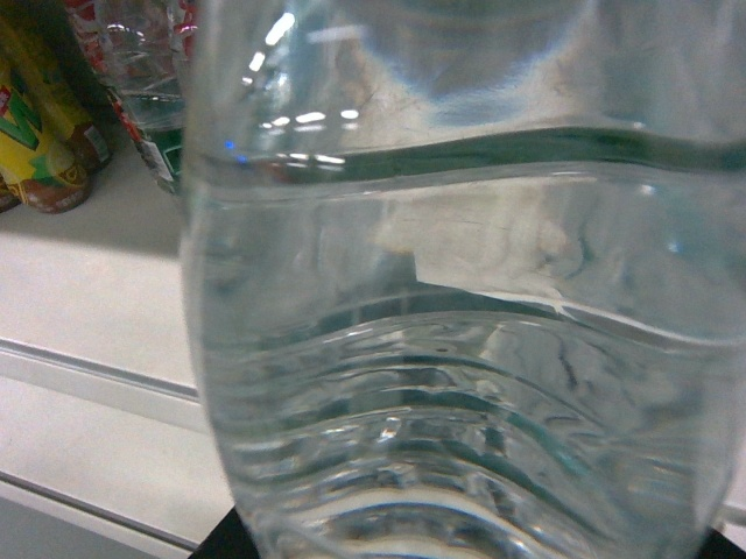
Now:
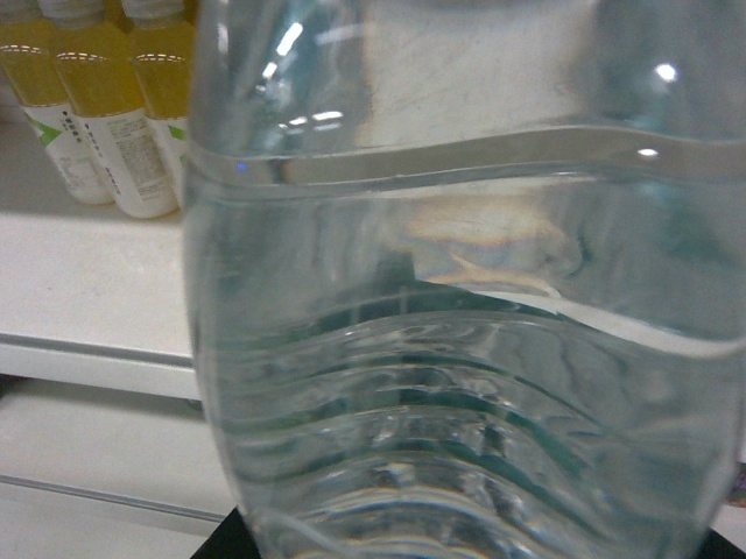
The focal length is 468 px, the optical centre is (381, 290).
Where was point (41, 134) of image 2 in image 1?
out of view
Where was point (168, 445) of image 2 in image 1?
[157, 291]
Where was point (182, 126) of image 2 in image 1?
out of view
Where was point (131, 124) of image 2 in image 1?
out of view
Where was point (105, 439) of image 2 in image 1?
[72, 282]
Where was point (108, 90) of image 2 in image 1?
out of view
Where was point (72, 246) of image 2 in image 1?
out of view
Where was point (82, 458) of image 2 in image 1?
[35, 303]
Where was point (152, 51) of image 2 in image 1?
out of view
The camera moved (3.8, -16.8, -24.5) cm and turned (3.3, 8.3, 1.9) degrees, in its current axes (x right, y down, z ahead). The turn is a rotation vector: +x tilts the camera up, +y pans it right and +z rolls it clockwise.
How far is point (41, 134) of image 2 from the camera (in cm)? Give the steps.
In image 1: out of view, so can't triangulate
Depth ≈ 40.0 cm
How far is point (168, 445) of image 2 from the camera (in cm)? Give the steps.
In image 1: (157, 291)
Lens distortion: small
With the camera's turn undone = (157, 291) rotated by (-3.3, -8.3, -1.9) degrees = (67, 329)
Disparity in y = 329 - 445 = -116 px
Pixels from centre = 329 - 290 = 39 px
Depth = (focal length · move down - pixels from centre · move ahead) / disparity = (468 · (-16.8) - 39 · (-24.5)) / (-116) = (-7862.4 - (-955.5)) / (-116) = -6906.9 / (-116) = 59.5 cm
